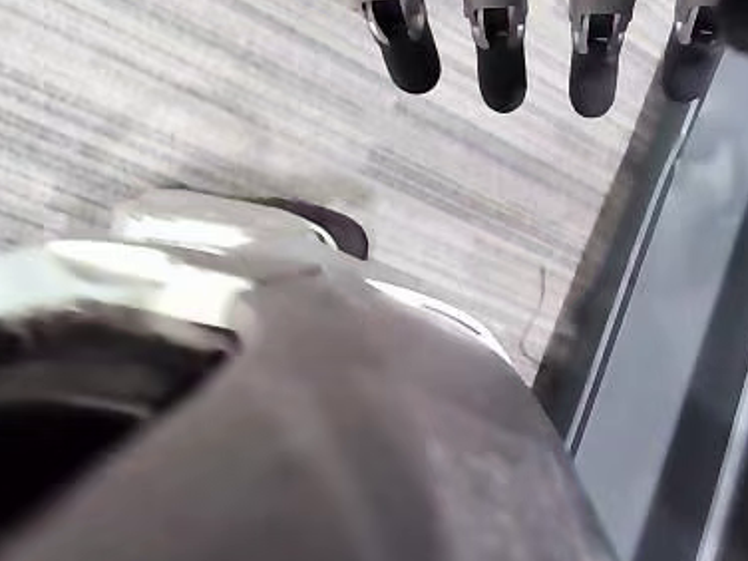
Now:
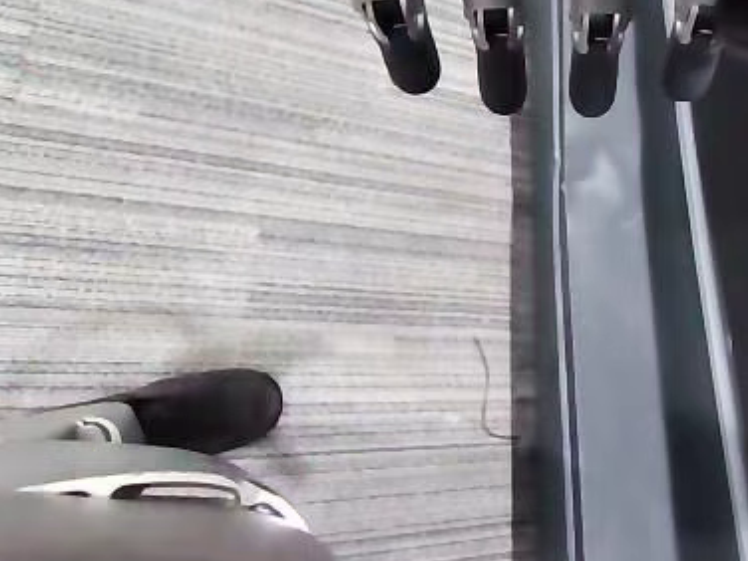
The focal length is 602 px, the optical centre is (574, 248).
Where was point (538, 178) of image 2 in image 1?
[657, 143]
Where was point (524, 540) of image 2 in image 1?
hidden
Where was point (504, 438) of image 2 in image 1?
[533, 362]
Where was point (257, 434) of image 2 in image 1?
hidden
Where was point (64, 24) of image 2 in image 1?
out of view
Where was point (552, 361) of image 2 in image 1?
[603, 315]
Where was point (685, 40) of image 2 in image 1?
on the gripper
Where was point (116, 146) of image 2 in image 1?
out of view
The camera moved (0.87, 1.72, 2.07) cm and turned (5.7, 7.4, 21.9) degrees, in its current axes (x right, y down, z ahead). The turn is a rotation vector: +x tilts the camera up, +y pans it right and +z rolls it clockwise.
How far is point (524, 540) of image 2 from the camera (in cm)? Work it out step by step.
In image 1: hidden, so can't triangulate
Estimated depth ≈ 60.0 cm
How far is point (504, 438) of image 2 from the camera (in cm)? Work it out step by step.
In image 1: (533, 362)
Lens distortion: small
Corrected for the turn = (533, 362) rotated by (-5.7, -7.4, -21.9) degrees = (513, 448)
Shift in y = 448 - 438 = 10 px
Pixels from centre = 448 - 248 = 200 px
Depth = (focal length × move down - pixels from centre × move ahead) / shift = (602 × 1.72 - 200 × 2.07) / 10 = (1035.44 - 414) / 10 = 621.44 / 10 = 62.1 cm
